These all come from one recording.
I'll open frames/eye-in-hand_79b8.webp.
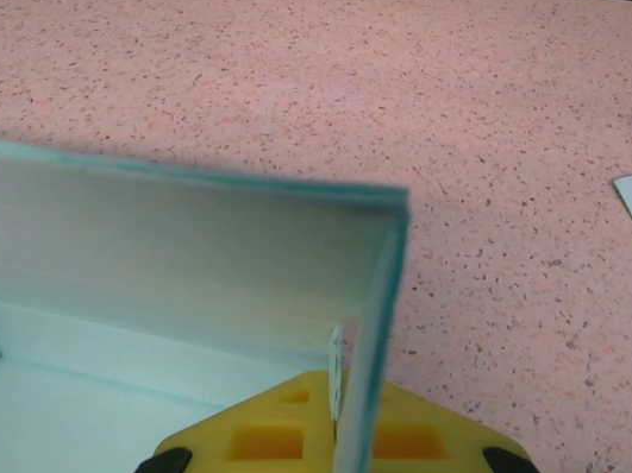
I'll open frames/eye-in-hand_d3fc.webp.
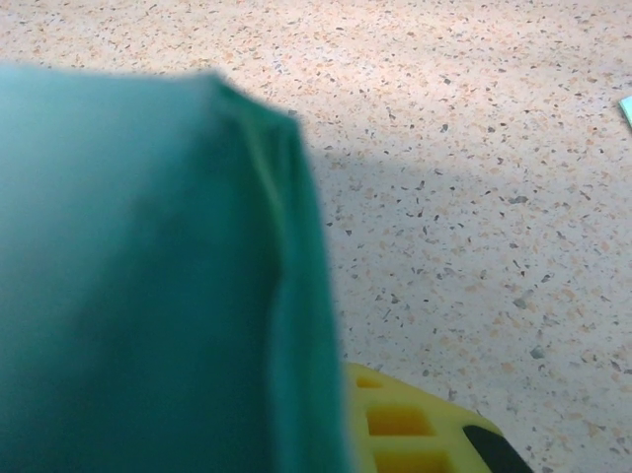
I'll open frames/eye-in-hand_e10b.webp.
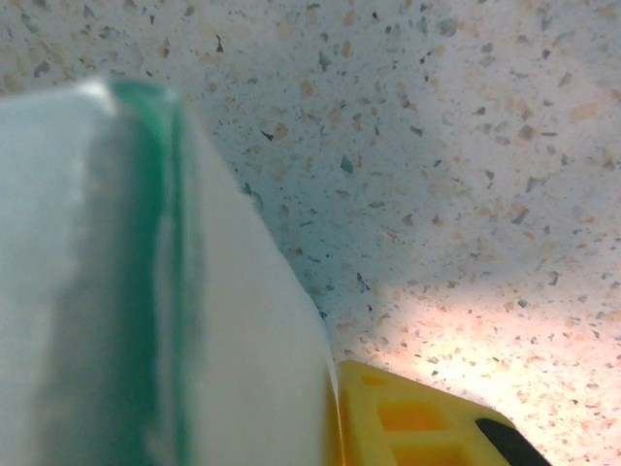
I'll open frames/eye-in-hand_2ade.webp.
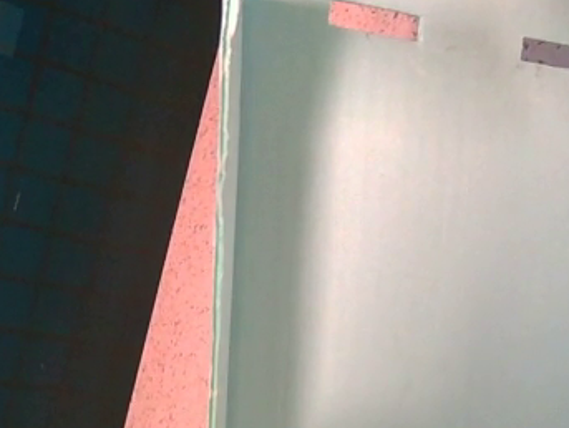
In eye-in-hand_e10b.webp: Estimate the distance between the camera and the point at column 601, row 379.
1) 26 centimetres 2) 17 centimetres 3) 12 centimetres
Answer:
3
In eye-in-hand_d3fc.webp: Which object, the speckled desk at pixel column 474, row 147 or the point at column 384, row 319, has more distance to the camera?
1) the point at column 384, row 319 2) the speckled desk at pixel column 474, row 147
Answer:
2
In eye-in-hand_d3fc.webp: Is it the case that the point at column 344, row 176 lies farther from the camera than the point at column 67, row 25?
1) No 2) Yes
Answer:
1
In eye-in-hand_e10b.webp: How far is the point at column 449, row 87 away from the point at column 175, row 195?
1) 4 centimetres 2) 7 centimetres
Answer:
2
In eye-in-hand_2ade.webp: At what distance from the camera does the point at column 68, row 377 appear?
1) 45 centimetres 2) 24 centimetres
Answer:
1
